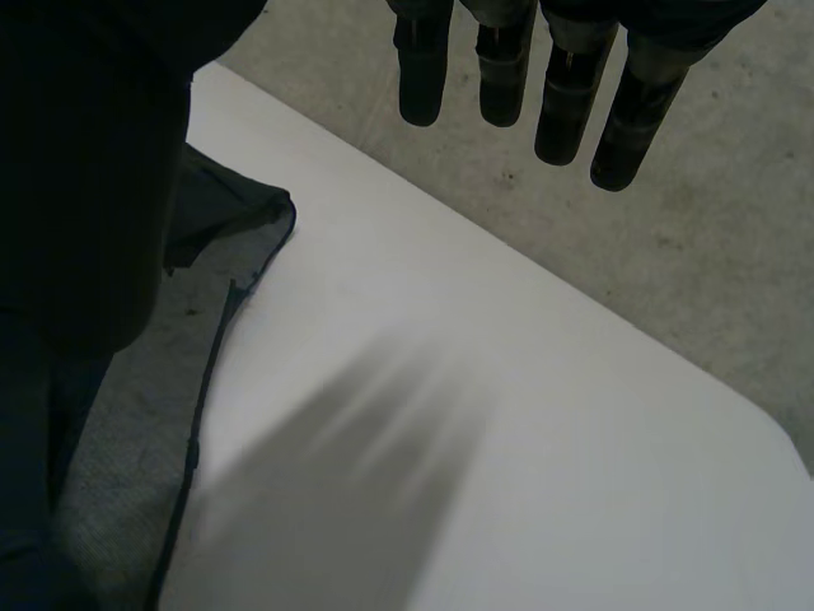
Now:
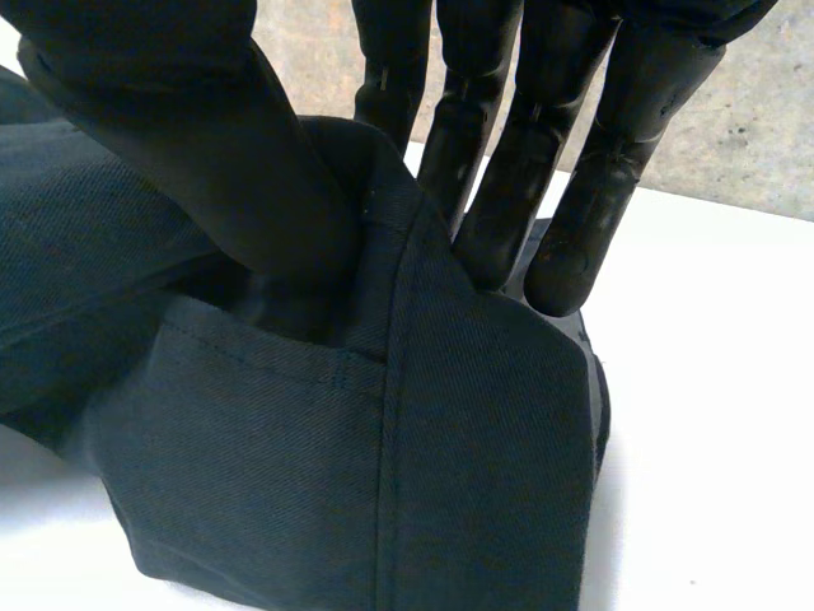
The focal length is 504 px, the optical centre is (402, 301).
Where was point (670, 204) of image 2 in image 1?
[443, 216]
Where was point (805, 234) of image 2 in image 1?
[523, 270]
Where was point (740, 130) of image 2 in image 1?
[510, 176]
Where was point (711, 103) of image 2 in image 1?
[496, 147]
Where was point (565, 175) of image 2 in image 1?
[378, 166]
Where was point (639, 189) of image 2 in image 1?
[429, 197]
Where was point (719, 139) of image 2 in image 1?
[494, 177]
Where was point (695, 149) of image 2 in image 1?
[477, 179]
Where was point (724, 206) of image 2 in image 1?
[484, 232]
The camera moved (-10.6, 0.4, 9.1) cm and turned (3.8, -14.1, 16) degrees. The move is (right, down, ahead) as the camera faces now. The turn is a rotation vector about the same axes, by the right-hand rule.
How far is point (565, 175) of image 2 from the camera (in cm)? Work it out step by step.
Match in image 1: (378, 166)
Lens distortion: small
Without the rotation = (378, 166) rotated by (-3.8, 14.1, -16) degrees = (469, 194)
Parallax in x = 469 - 565 = -96 px
Pixels from centre = 469 - 402 = 67 px
Depth = (focal length * move right - pixels from centre * move ahead) / parallax = (504 * (-10.6) - 67 * 9.1) / (-96) = (-5342.4 - 609.7) / (-96) = -5952.1 / (-96) = 62.0 cm
